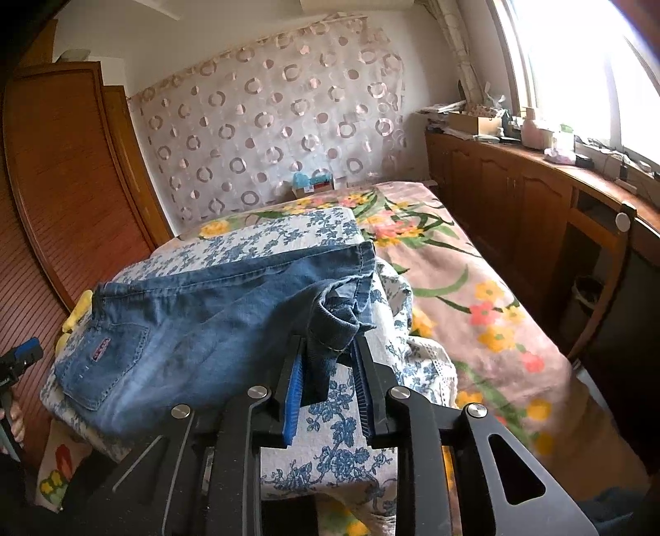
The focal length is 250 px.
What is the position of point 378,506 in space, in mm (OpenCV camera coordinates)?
(41, 167, 141)

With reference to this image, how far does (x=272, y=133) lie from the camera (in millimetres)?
1808

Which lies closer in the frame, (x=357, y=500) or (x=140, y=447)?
(x=140, y=447)

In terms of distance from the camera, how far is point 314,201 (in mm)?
1410

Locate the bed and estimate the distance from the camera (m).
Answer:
[474, 288], 0.599 m

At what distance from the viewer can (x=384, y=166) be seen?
1945 mm

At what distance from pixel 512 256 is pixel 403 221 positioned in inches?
29.24

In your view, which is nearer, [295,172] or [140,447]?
[140,447]

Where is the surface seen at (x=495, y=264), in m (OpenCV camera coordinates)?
(0.984, -0.122, 1.268)

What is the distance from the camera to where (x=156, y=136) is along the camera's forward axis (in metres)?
1.679

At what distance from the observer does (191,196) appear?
6.775 ft

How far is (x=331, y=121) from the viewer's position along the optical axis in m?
1.762

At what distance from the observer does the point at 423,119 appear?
66.79 inches

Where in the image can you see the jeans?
(215,330)

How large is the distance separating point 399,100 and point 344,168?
2.475ft

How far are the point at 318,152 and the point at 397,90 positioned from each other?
85.2cm

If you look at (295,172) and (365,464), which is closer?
(365,464)

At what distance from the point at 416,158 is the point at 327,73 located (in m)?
1.016

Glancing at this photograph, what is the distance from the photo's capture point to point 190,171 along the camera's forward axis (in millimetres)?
1927
